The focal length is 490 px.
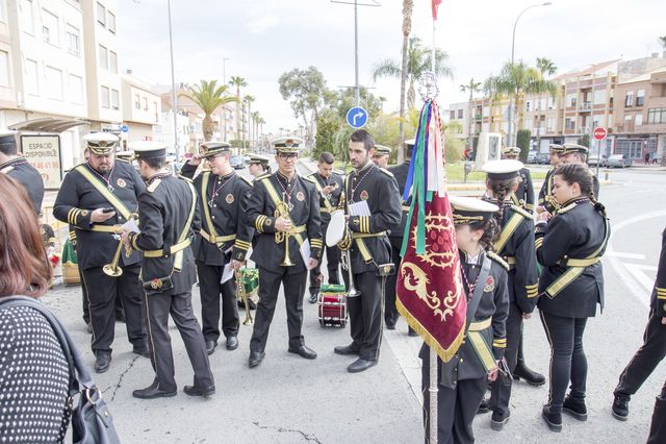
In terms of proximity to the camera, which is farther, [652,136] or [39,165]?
[652,136]

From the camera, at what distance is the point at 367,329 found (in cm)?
490

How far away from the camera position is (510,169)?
12.8 ft

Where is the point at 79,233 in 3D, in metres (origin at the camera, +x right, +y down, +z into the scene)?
(-2.62, 0.12, 5.04)

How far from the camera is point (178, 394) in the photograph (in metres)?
4.36

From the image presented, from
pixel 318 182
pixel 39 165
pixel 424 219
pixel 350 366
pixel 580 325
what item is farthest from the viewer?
pixel 39 165

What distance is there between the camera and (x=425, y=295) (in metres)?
2.85

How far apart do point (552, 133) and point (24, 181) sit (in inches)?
3089

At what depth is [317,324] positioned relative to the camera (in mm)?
6230

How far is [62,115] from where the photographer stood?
1127 inches

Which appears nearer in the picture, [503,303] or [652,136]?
[503,303]

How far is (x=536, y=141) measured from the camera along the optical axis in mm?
75750

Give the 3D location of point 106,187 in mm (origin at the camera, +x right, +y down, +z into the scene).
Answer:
(-2366, -364, 5082)

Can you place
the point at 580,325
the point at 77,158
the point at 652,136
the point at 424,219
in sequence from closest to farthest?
the point at 424,219
the point at 580,325
the point at 77,158
the point at 652,136

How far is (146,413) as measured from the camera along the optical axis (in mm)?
4023

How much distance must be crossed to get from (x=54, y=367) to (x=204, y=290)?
166 inches

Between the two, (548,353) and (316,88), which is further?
(316,88)

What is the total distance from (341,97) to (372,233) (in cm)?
5539

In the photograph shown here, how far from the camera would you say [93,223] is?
4.98m

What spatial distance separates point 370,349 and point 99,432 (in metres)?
3.51

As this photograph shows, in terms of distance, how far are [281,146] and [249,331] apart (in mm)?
2395

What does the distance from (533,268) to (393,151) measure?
2880 centimetres

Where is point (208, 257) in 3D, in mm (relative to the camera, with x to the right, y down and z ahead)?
(-1431, 413, 5594)
